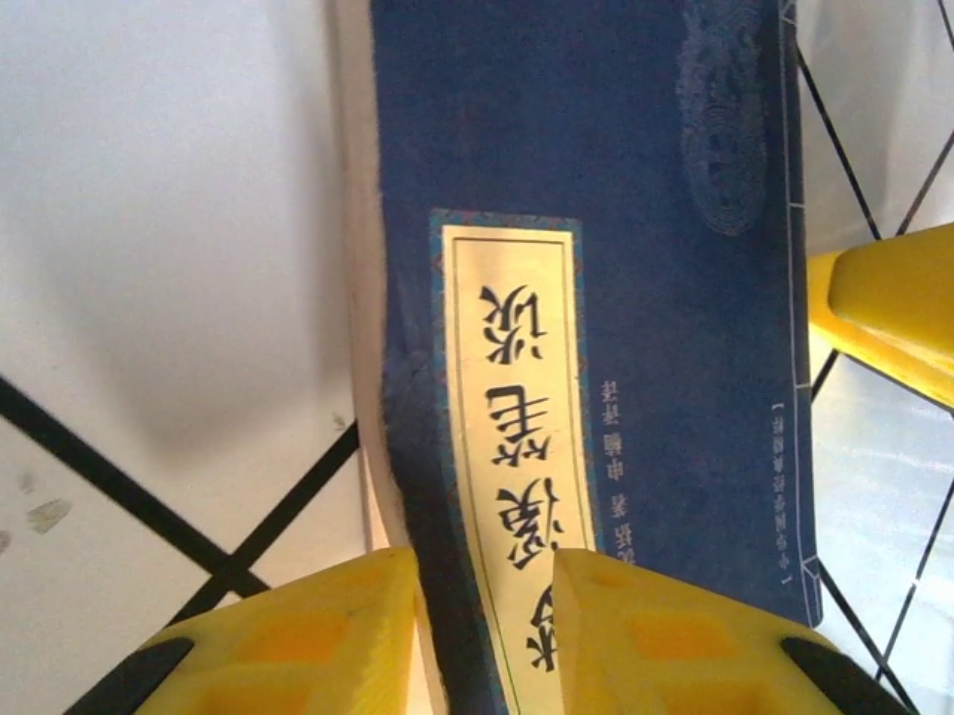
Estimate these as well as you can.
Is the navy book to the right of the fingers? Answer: Yes
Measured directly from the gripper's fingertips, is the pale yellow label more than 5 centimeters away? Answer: No
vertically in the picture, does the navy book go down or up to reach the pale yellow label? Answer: Down
